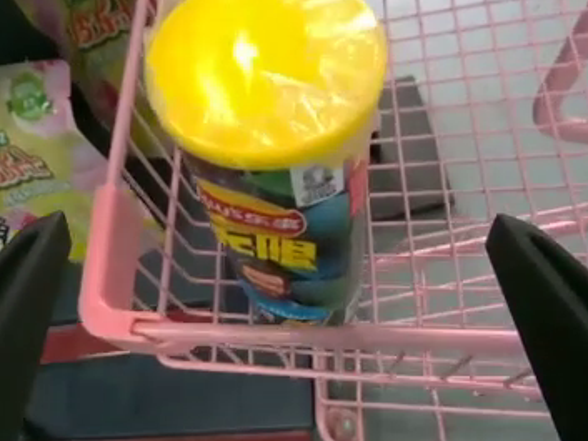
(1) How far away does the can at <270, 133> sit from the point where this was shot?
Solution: ~143mm
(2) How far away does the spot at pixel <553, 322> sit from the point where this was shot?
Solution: ~102mm
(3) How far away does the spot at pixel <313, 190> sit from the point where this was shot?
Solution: ~165mm
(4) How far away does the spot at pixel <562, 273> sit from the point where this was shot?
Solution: ~108mm
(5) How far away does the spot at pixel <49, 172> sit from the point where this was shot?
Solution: ~393mm
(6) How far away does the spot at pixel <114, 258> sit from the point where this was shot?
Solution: ~248mm
